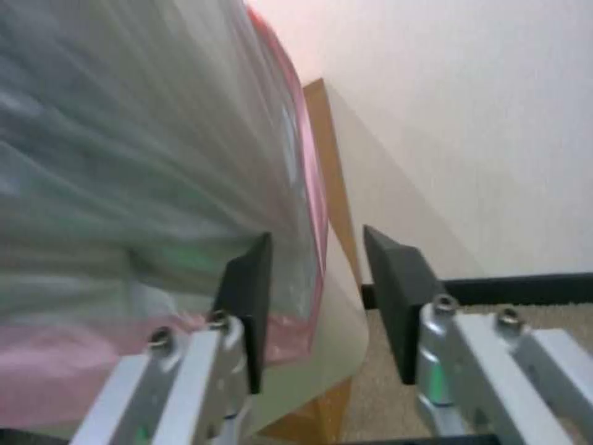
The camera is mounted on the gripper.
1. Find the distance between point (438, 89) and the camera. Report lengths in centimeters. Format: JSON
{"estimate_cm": 56.4}
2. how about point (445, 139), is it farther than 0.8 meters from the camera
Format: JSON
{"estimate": false}
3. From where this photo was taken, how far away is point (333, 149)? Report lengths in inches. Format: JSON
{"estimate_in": 25.4}
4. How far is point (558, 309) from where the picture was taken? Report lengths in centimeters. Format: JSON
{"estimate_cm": 59.0}
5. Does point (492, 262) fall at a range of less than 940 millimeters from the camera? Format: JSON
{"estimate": true}
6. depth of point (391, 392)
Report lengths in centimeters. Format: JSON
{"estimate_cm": 56.9}
